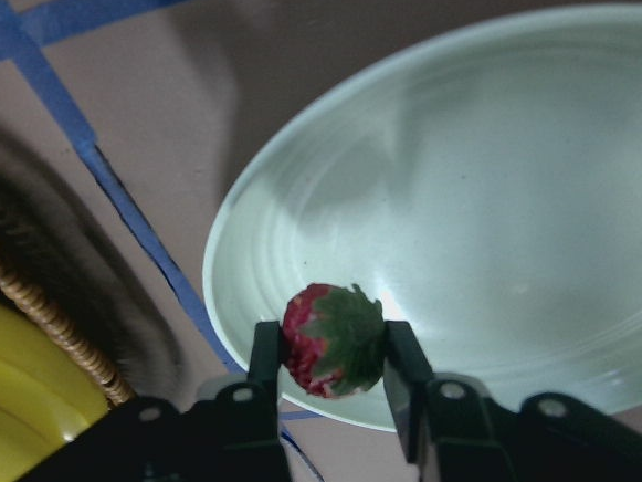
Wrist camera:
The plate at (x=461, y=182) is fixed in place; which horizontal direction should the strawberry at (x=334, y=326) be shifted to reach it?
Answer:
right
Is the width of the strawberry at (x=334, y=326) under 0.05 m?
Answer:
yes
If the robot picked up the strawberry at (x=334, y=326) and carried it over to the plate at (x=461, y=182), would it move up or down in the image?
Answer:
up
